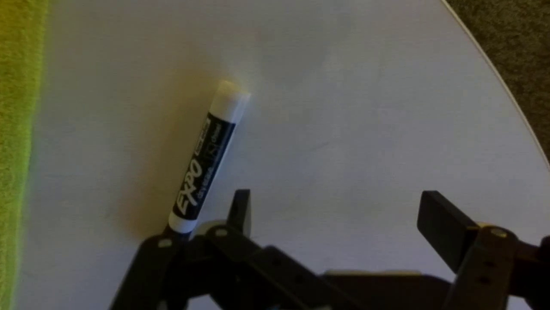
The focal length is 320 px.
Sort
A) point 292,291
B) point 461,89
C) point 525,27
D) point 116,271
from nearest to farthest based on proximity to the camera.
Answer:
point 292,291 < point 461,89 < point 116,271 < point 525,27

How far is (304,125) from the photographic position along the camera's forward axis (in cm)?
19.3

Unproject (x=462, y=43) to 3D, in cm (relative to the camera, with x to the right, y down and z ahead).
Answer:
(10.8, -6.6, 18.4)

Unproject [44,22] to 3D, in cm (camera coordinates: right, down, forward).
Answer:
(-12.0, -6.9, 16.2)

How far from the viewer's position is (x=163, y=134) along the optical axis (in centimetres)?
18.8

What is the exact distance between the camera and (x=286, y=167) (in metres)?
0.201

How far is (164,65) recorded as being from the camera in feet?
0.573

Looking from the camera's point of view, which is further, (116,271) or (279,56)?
(116,271)

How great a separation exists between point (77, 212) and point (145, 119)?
0.077m

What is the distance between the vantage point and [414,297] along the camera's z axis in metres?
0.086

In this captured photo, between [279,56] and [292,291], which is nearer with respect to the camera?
[292,291]

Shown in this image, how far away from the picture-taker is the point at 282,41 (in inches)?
6.90

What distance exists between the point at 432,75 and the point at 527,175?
0.104 metres

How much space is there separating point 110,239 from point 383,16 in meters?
0.218

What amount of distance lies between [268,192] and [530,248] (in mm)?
134

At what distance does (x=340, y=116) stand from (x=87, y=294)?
0.211m

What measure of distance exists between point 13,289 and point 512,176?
0.349 metres

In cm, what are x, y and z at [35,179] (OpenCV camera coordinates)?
(-14.6, 1.4, 19.1)

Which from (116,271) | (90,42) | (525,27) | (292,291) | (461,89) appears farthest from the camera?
(525,27)

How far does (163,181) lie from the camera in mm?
198

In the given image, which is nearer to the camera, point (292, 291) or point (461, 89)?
point (292, 291)

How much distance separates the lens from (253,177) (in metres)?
0.202

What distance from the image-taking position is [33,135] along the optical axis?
182 millimetres
